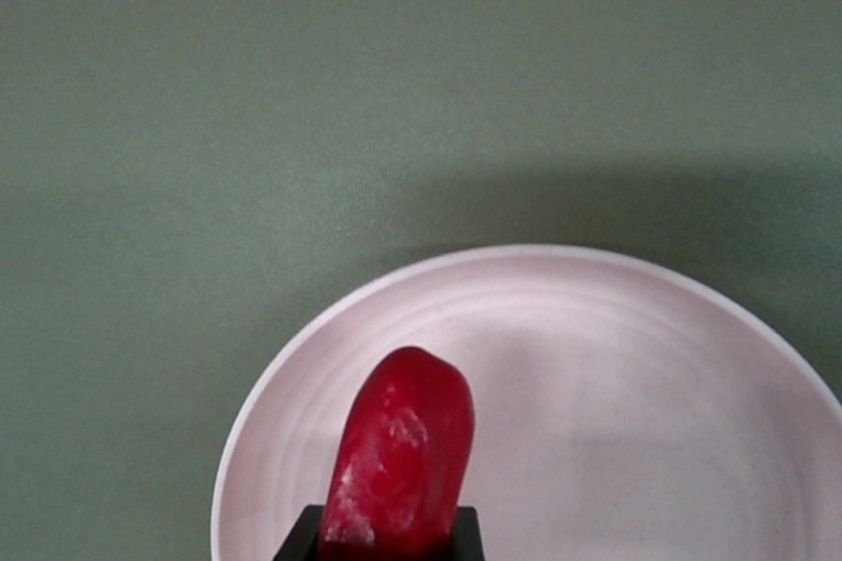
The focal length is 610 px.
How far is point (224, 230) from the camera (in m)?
0.203
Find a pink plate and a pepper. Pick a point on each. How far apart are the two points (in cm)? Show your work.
Pink plate: at (670, 471), depth ≈ 18.7 cm
Pepper: at (392, 486), depth ≈ 12.8 cm
Gap across the image ≈ 8.4 cm
Depth gap = 18.7 − 12.8 = 5.9 cm
Straight-line distance = √(gap across the image² + depth gap²) = √(8.4² + 5.9²) = 10.3 cm
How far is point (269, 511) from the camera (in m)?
0.204
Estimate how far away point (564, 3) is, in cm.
17.6
